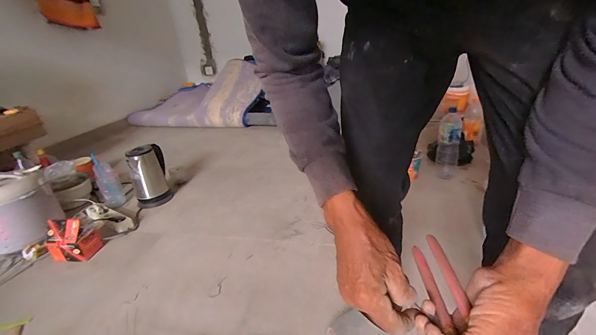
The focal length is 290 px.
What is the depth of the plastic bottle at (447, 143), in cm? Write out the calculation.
Edge pixels: (453, 106), (443, 179)
Actual size ≈ 30.2 cm
Size in pixels = √((453 - 443)² + (179 - 106)²) = 74 px
Distance from the camera = focal length · actual size / size in pixels = 290 · 30.2 / 74 = 118.4 cm
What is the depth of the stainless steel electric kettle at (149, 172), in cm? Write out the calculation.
Edge pixels: (140, 145), (157, 206)
Actual size ≈ 28.3 cm
Size in pixels = √((157 - 140)² + (206 - 145)²) = 63 px
Distance from the camera = focal length · actual size / size in pixels = 290 · 28.3 / 63 = 130.3 cm
